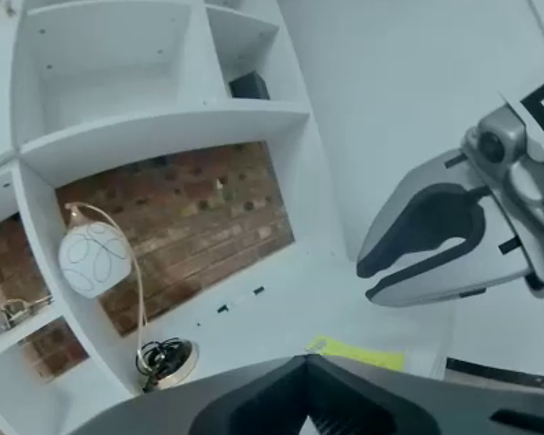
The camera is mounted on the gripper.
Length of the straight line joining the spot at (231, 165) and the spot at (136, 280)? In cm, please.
50.3 cm.
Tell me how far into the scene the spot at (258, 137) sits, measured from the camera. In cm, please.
75.6 cm.
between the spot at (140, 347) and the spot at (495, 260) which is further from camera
The spot at (140, 347).
